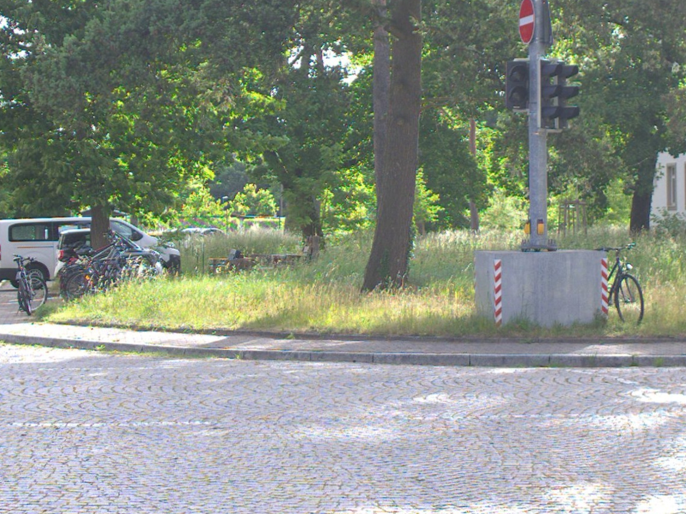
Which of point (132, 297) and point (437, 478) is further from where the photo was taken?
point (132, 297)

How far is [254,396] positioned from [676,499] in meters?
6.89

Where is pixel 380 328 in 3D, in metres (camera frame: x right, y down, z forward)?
(0.48, 0.91, 26.64)

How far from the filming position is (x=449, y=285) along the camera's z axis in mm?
33556

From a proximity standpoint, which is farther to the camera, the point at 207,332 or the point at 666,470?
the point at 207,332

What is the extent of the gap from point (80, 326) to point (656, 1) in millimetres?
9614

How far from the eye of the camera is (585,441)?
14.7 metres

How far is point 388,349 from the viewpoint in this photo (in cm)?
2523

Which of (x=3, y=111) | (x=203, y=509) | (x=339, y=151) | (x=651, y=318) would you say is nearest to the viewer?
(x=203, y=509)

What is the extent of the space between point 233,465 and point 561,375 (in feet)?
27.3

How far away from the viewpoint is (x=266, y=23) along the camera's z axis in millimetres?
29661

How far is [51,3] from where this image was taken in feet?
139

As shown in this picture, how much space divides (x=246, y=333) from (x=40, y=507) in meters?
16.5

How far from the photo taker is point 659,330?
83.3 feet

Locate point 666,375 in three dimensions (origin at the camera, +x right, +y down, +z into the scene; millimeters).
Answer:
(3234, 1175, 20902)

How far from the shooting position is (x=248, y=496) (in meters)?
11.8

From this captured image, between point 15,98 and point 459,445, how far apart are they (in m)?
32.5

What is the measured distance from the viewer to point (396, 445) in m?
14.3

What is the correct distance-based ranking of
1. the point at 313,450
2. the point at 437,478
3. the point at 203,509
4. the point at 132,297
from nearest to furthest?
the point at 203,509 → the point at 437,478 → the point at 313,450 → the point at 132,297

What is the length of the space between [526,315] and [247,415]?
962 centimetres

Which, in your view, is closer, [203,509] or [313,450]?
[203,509]

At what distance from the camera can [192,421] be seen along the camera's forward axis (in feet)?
52.7

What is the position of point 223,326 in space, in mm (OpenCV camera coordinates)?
(-1626, 944, 28153)
